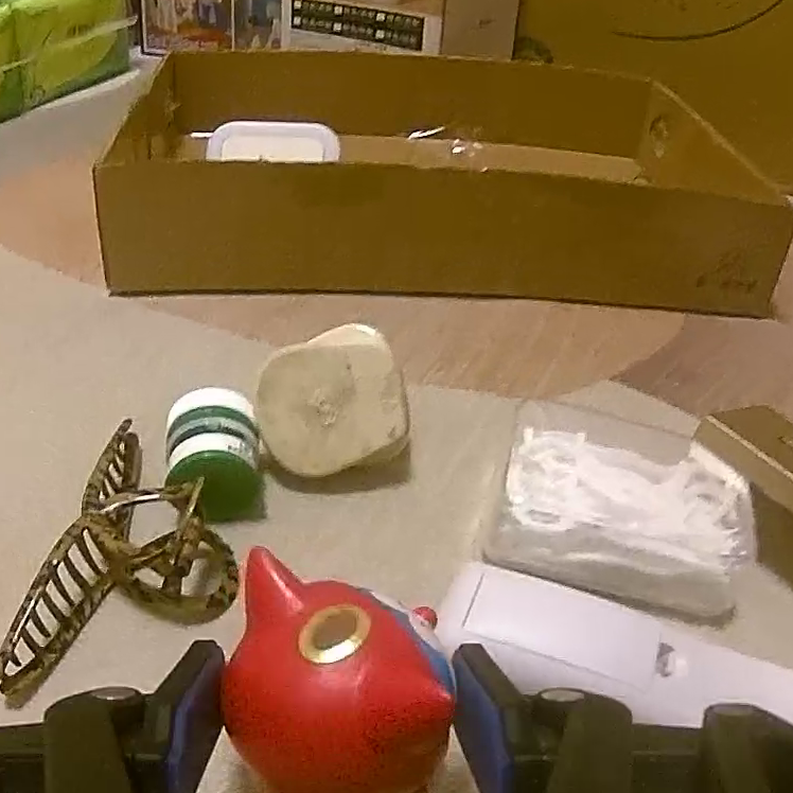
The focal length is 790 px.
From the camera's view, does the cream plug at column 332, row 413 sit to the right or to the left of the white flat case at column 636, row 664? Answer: left
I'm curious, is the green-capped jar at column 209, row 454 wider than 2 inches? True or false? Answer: false
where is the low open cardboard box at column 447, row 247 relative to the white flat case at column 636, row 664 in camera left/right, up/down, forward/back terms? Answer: left: 1.3 inches; up: 6.0 inches; forward: 5.5 inches
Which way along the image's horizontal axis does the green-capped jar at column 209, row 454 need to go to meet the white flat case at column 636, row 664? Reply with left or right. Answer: right
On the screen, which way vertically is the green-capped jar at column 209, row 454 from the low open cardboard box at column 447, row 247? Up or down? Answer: down
